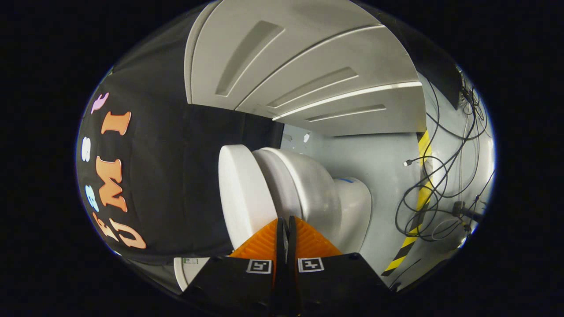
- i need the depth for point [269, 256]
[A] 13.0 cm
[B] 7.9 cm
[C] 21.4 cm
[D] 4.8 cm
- [B]
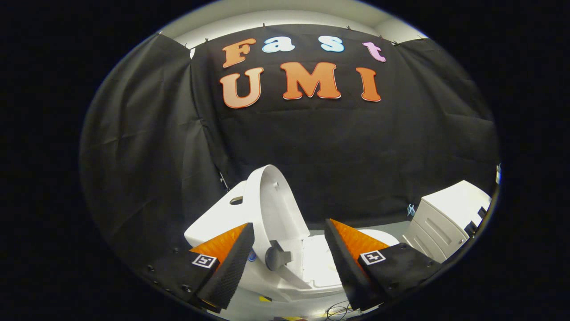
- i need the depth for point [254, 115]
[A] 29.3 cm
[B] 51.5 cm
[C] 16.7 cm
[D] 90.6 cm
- [D]
